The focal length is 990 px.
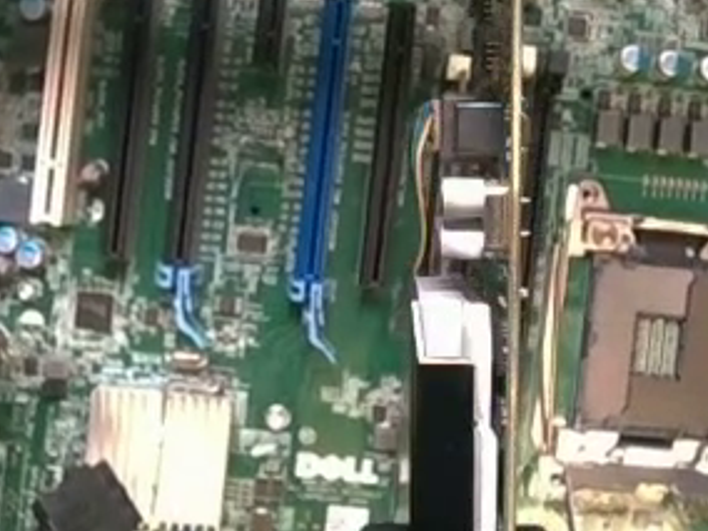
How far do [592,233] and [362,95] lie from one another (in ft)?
0.28

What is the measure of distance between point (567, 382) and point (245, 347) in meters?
0.10

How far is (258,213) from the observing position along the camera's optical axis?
1.036 ft

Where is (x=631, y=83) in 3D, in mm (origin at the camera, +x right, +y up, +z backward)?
(91, 60, -314)

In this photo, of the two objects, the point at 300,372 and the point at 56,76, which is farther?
the point at 300,372

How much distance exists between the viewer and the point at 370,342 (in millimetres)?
320

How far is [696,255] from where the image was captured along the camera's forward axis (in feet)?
1.05

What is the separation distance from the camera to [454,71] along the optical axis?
0.29m

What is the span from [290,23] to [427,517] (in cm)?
21.1

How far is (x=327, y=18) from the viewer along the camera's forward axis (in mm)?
304

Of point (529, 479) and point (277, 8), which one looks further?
point (529, 479)

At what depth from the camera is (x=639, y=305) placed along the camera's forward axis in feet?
1.05

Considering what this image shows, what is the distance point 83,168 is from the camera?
12.32 inches

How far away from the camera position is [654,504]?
12.83 inches

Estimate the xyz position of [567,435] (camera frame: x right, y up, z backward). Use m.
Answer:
(0.069, -0.054, -0.319)

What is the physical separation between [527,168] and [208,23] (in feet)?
0.36

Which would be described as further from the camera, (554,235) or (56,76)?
(554,235)

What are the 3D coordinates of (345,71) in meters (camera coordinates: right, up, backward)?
(-0.003, 0.062, -0.310)

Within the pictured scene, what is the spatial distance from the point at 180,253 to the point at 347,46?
8.4 centimetres

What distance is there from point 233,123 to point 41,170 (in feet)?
0.20

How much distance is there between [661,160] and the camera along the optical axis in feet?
1.04
